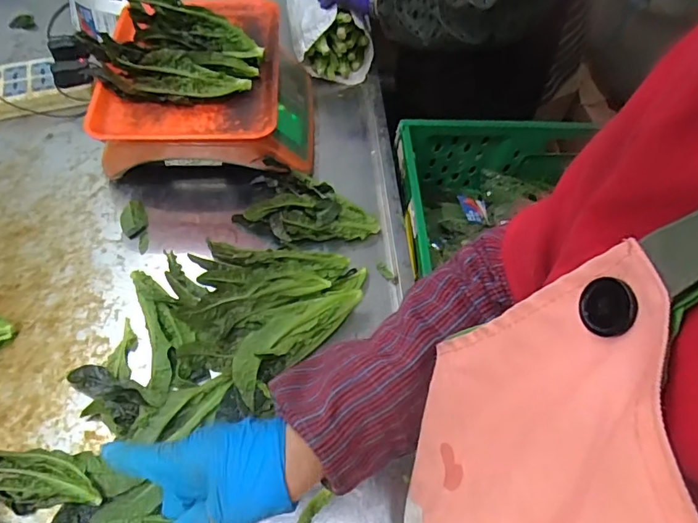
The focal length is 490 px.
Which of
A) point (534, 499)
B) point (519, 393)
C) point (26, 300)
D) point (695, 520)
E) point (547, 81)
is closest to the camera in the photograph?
point (695, 520)

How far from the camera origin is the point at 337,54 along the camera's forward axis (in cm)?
80.7

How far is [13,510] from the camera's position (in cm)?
45.0

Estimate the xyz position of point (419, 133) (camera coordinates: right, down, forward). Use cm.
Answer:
(10.6, -19.4, 75.7)

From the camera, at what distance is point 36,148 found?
27.36 inches

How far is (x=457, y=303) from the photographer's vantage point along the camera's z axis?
0.382 meters

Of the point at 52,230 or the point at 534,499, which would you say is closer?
the point at 534,499

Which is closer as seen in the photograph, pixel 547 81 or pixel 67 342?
pixel 67 342

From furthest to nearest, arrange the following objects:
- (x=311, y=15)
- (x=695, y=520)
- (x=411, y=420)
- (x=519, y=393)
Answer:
1. (x=311, y=15)
2. (x=411, y=420)
3. (x=519, y=393)
4. (x=695, y=520)

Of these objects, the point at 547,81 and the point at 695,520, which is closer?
the point at 695,520

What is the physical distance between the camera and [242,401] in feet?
1.520

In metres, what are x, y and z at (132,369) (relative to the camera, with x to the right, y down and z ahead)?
(-0.247, 0.123, 0.541)

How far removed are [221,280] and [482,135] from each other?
18.94 inches

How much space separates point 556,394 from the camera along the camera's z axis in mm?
225

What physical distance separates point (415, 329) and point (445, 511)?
121mm

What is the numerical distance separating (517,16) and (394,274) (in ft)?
1.079

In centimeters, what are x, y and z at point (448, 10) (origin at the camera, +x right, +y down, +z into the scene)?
(11.6, -29.8, 59.4)

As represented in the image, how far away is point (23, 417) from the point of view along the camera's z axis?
498 millimetres

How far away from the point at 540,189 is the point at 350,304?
0.419 metres

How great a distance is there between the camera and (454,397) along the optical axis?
309 mm

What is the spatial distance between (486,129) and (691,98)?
1.960 feet

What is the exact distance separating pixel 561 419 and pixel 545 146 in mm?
689

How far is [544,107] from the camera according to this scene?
2.964 ft
